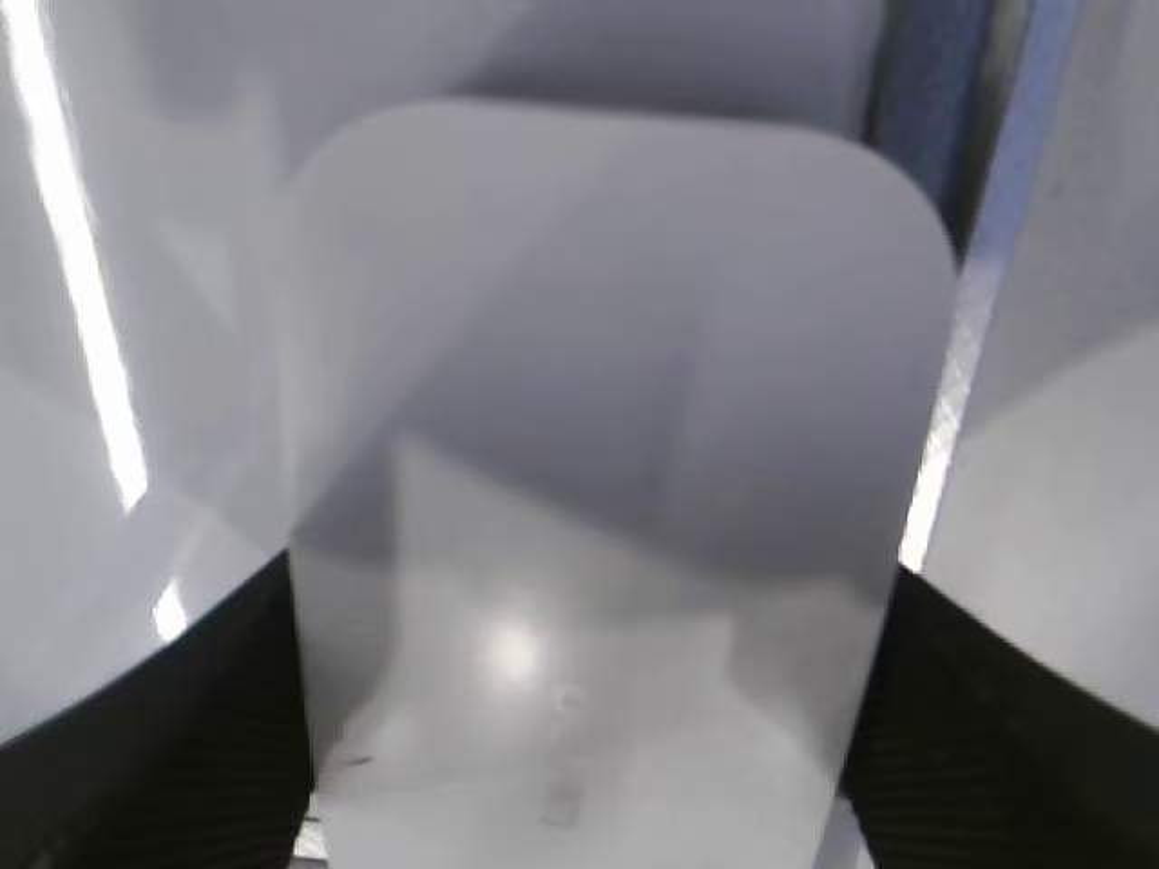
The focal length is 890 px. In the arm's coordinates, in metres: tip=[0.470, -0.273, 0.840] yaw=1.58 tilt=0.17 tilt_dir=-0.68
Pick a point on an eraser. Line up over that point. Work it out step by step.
Eraser: at (616, 451)
Spot straight below the gripper: (575, 588)
Error right in the picture: about 0.006 m
Error up in the picture: about 0.036 m
Picture right, in the arm's axes = (cos(yaw), sin(yaw)) = (cos(1.58), sin(1.58)) = (-0.009, 1.000)
Picture up, in the arm's axes = (-sin(yaw), cos(yaw)) = (-1.000, -0.009)
Move = error right * picture right + error up * picture up = 0.006 * (-0.009, 1.000) + 0.036 * (-1.000, -0.009) = (-0.036, 0.006) m
Target = tip + move = (0.470, -0.273) + (-0.036, 0.006) = (0.434, -0.267) m
Length of the move = sqrt((-0.036)^2 + 0.006^2) = 0.036 m
Lined up before the move (within 0.02 m)? 0.036 >= 0.02, so no
